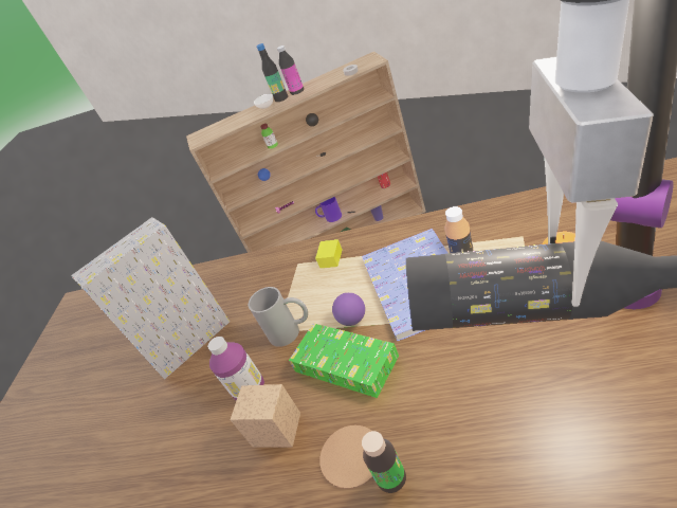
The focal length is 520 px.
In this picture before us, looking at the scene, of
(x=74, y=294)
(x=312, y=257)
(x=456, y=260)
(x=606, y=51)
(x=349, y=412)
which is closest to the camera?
(x=606, y=51)

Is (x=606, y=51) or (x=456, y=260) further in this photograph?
(x=456, y=260)

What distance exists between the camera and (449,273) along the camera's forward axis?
496mm

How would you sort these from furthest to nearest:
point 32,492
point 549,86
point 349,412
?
point 32,492 → point 349,412 → point 549,86

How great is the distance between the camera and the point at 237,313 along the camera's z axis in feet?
3.74

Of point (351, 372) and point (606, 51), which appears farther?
point (351, 372)

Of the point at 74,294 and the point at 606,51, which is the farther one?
the point at 74,294

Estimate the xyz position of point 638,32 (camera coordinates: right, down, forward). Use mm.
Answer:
(355, -262, 610)

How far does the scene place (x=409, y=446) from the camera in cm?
79.5

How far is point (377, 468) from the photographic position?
27.68 inches

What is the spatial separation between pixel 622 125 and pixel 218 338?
28.56 inches

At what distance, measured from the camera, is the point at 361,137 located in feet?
7.81

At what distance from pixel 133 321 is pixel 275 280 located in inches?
12.91

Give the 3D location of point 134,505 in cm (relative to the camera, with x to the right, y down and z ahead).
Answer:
(-34.2, 42.2, 86.5)

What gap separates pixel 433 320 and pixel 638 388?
446 mm

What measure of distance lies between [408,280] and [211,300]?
67.0 centimetres

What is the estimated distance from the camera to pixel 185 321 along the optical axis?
1.05 meters

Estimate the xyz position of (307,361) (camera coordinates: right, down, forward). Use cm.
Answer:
(-5.6, 19.4, 93.1)

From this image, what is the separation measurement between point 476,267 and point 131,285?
68.4 cm

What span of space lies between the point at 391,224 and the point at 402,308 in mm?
284

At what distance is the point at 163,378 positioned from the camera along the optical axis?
1.06m

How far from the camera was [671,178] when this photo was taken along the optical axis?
3.417 feet

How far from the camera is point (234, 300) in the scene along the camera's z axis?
1179 millimetres
